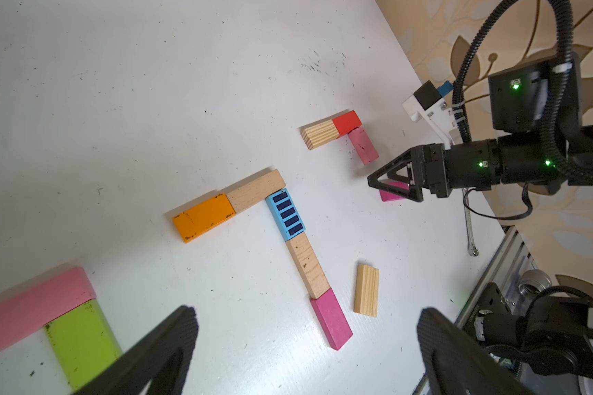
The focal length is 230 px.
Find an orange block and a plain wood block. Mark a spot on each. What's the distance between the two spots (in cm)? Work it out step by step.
Orange block: at (214, 211), depth ≈ 25.3 cm
Plain wood block: at (253, 192), depth ≈ 28.1 cm
Difference across the image ≈ 4.1 cm
Depth difference = 28.1 - 25.3 = 2.8 cm
Straight-line distance = √(difference across the image² + depth difference²) = √(4.1² + 2.8²) = 5.0 cm
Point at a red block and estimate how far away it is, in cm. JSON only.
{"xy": [347, 122], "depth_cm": 39.5}
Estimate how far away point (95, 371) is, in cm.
17.8
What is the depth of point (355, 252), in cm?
33.9
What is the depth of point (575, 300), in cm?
32.7
